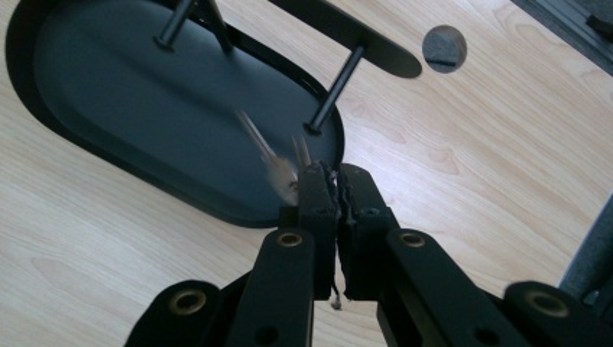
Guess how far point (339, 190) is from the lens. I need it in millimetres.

About 108 mm.

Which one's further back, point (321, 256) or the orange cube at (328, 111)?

I don't see an orange cube.

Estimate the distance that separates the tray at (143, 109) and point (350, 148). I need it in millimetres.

Around 200 mm.

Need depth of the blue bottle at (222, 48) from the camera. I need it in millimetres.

I'd need a view that shows the blue bottle, and this one doesn't.

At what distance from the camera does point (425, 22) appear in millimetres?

Looks like 322 mm.

